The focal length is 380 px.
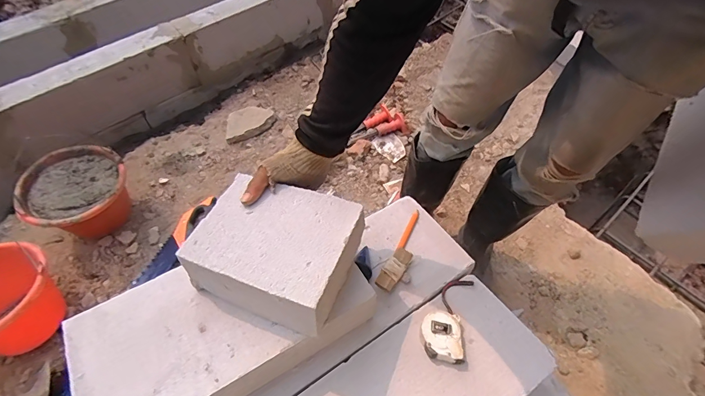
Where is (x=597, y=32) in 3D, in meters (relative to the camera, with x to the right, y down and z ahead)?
(0.346, -0.234, 0.539)

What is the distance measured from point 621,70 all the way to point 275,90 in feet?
3.677

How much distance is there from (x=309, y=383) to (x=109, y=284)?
0.668 m

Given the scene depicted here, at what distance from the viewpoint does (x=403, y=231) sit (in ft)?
2.470

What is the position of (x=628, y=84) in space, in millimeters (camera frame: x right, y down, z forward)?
(395, -162, 546)

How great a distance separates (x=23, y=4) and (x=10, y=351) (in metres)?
1.480

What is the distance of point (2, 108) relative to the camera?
104.5 cm

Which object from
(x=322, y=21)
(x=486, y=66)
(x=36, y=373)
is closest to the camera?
(x=486, y=66)

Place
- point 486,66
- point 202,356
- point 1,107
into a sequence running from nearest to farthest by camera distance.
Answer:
point 202,356 < point 486,66 < point 1,107

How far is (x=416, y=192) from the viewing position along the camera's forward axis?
0.915 meters

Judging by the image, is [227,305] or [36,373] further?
[36,373]

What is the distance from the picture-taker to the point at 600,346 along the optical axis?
0.910 m

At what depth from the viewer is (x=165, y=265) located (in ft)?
3.344

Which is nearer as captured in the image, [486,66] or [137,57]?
[486,66]

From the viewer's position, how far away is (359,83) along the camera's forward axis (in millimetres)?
465

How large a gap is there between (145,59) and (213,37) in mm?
240

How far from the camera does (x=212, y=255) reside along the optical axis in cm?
49.7

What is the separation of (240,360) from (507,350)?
41.8cm

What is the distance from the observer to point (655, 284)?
101.5 centimetres

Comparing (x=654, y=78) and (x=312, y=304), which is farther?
(x=654, y=78)

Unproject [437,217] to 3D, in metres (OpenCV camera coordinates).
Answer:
(0.258, 0.061, 1.156)

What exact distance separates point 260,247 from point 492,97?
0.459 metres

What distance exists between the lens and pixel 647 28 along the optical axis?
1.594 feet
